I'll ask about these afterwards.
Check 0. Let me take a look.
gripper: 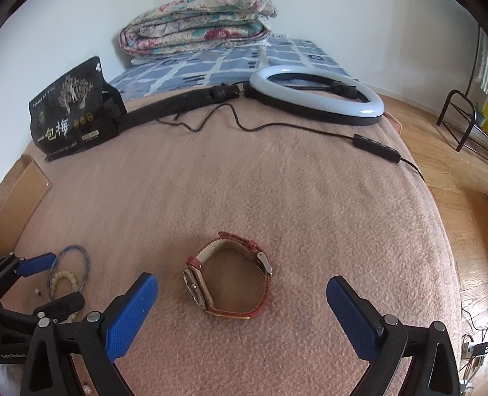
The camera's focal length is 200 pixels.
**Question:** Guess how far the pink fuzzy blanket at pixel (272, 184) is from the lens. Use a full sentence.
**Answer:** The range from the camera to the pink fuzzy blanket at pixel (272, 184) is 0.190 m.

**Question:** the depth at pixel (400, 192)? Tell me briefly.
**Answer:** The distance between the lens and pixel (400, 192) is 0.176 m.

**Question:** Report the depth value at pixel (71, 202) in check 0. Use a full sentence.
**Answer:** In camera coordinates, pixel (71, 202) in check 0 has a depth of 0.200 m.

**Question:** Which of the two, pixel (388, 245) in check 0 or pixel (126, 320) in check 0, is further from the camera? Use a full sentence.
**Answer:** Out of pixel (388, 245) in check 0 and pixel (126, 320) in check 0, the one further from the camera is pixel (388, 245) in check 0.

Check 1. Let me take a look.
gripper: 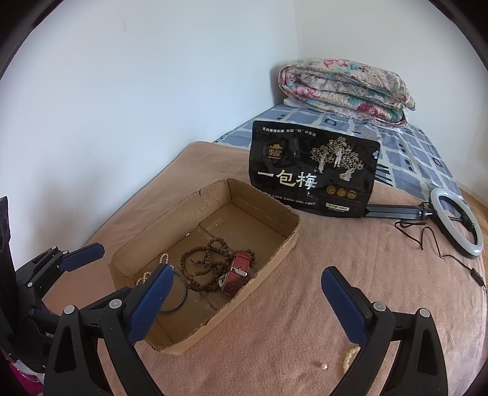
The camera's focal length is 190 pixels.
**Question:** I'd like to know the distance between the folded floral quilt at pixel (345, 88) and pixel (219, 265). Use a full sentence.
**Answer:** The real-world distance between the folded floral quilt at pixel (345, 88) and pixel (219, 265) is approximately 0.965 m.

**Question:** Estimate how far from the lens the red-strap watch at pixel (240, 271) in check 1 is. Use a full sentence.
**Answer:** The distance between the lens and the red-strap watch at pixel (240, 271) in check 1 is 0.208 m.

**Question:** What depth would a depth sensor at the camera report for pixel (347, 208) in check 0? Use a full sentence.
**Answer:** The estimated depth of pixel (347, 208) in check 0 from the camera is 0.168 m.

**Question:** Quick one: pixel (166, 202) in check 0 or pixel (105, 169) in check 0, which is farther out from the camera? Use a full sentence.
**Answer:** Comparing how far pixel (105, 169) in check 0 and pixel (166, 202) in check 0 are from the camera, the farther is pixel (105, 169) in check 0.

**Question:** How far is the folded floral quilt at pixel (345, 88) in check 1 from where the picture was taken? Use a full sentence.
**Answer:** The camera is separated from the folded floral quilt at pixel (345, 88) in check 1 by 0.685 m.

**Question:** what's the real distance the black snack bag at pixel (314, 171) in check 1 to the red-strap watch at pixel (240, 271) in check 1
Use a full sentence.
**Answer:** A string stretched from the black snack bag at pixel (314, 171) in check 1 to the red-strap watch at pixel (240, 271) in check 1 would measure 0.218 m.

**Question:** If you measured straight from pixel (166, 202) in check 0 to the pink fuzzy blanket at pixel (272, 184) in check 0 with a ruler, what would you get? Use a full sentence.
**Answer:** The distance separating pixel (166, 202) in check 0 and the pink fuzzy blanket at pixel (272, 184) in check 0 is roughly 0.101 m.

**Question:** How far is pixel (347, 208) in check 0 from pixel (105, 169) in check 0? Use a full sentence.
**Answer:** In the real scene, pixel (347, 208) in check 0 and pixel (105, 169) in check 0 are separated by 0.294 m, point to point.

